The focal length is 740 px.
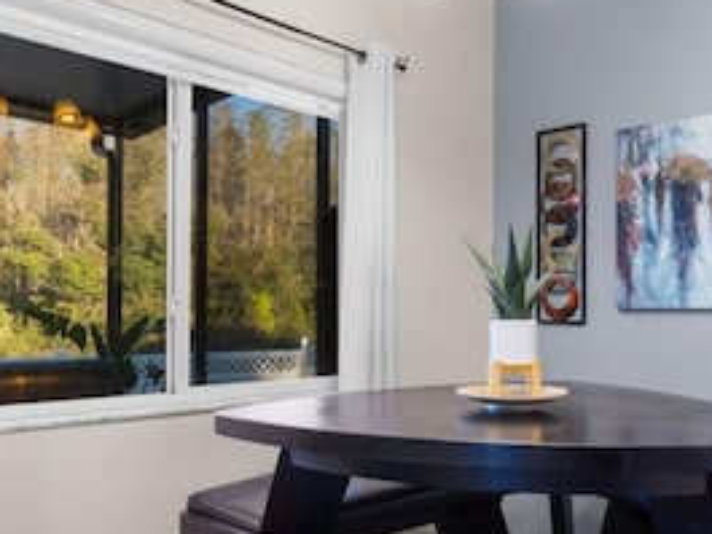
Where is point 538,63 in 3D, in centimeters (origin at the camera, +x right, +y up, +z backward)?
(86, 93, -340)

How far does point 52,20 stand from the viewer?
2.29 metres

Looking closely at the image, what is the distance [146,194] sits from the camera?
251cm

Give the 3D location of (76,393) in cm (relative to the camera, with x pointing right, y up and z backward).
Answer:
(-80, -38, -231)

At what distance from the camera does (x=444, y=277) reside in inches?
130

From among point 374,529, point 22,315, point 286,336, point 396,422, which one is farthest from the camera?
point 286,336

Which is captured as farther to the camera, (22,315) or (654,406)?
(22,315)

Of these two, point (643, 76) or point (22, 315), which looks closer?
point (22, 315)

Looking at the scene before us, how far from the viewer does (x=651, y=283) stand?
288 centimetres

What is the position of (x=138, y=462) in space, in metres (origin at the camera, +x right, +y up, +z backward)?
(-0.64, -0.61, -2.35)

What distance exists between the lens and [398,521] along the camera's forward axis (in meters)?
1.96

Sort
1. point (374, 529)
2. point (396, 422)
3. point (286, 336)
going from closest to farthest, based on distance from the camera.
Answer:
point (396, 422), point (374, 529), point (286, 336)

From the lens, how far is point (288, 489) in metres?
1.58

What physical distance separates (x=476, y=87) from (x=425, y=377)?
4.56 ft

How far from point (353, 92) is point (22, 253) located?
4.27ft

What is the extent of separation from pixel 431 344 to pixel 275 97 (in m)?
1.20

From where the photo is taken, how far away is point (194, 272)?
2.61 meters

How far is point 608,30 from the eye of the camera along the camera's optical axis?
3.13m

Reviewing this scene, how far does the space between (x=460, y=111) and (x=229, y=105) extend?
1.16m

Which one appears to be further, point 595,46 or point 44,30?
point 595,46

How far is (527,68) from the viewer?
3.45m

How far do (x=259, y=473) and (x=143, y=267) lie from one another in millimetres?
805

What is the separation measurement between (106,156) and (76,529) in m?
1.11
